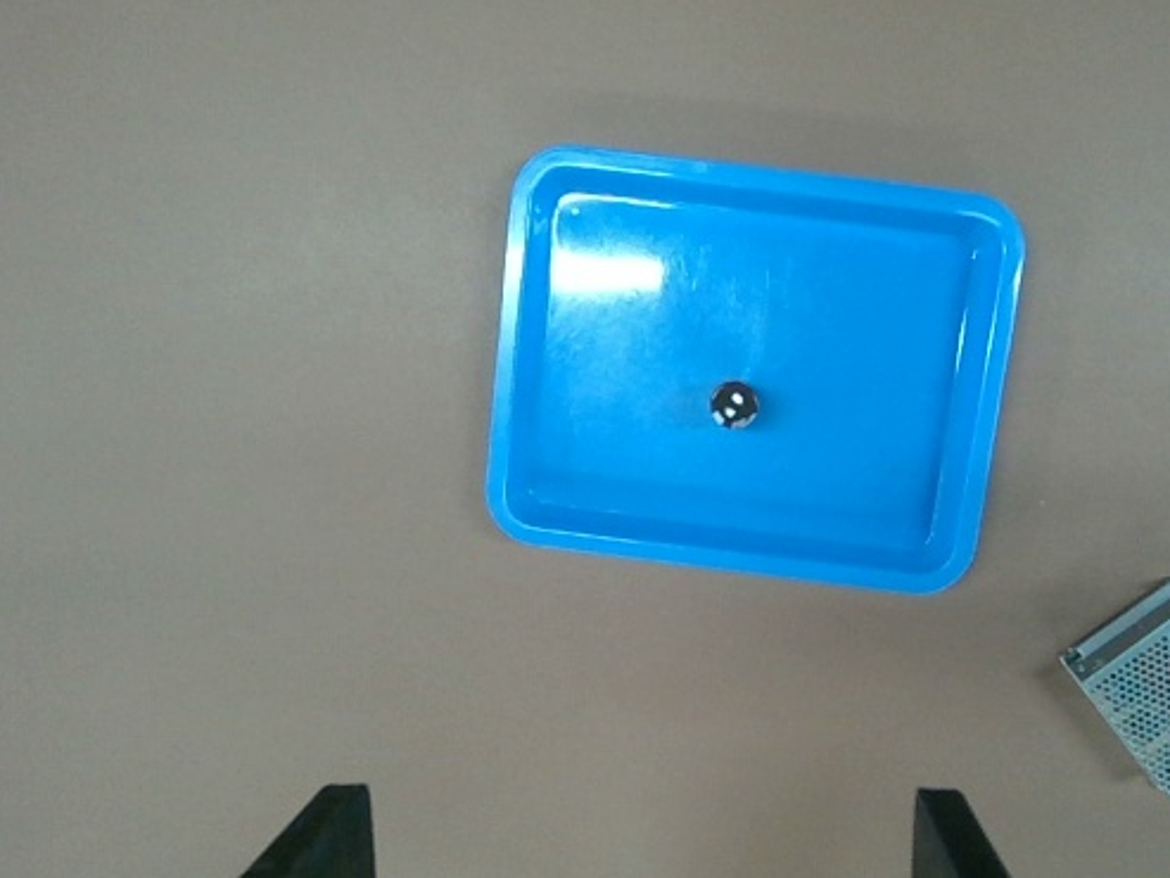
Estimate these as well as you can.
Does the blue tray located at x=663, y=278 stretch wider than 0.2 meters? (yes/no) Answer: Yes.
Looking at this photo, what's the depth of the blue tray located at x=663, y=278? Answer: Close to 24.6 inches.
